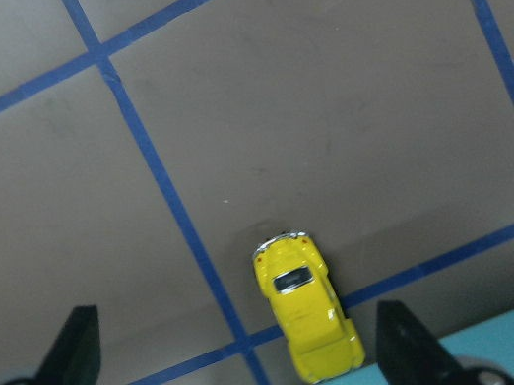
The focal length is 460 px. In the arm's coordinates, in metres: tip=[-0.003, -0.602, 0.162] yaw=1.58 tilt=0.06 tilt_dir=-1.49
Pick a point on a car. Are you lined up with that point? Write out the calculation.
Car: pixel (289, 266)
Spot straight below the gripper: (233, 207)
Offset right in the image ≈ 0.037 m
Offset up in the image ≈ -0.034 m
Image right, in the arm's axes = (cos(yaw), sin(yaw)) = (cos(1.58), sin(1.58)) = (-0.009, 1.000)
Image up, in the arm's axes = (-sin(yaw), cos(yaw)) = (-1.000, -0.009)
Move = offset right × image right + offset up × image up = 0.037 × (-0.009, 1.000) + (-0.034) × (-1.000, -0.009) = (0.034, 0.037) m
Target = tip + move = (-0.003, -0.602) + (0.034, 0.037) = (0.031, -0.565) m
Length of the move = √(0.034² + 0.037²) = 0.050 m
Lined up (within 0.02 m)? 0.050 ≥ 0.02, so no
